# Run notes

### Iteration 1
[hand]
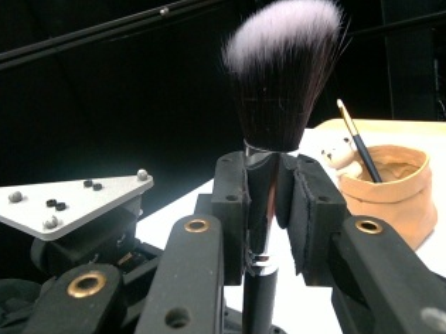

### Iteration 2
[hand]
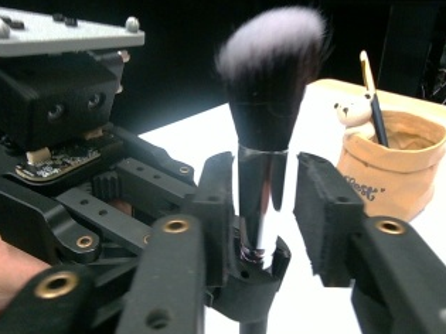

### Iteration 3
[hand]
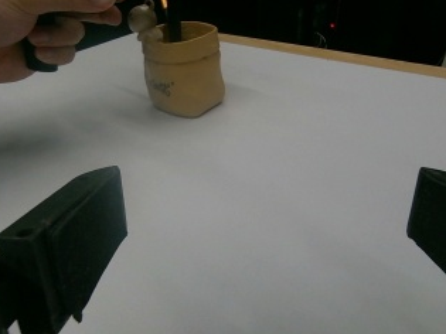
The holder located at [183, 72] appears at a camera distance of 288 millimetres.
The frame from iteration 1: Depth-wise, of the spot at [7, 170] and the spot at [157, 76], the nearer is the spot at [7, 170].
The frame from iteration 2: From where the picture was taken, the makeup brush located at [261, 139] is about 86 millimetres away.
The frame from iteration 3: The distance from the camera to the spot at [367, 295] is 151 millimetres.
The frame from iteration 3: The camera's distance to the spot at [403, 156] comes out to 234 millimetres.
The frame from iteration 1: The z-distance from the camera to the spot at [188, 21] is 1154 millimetres.
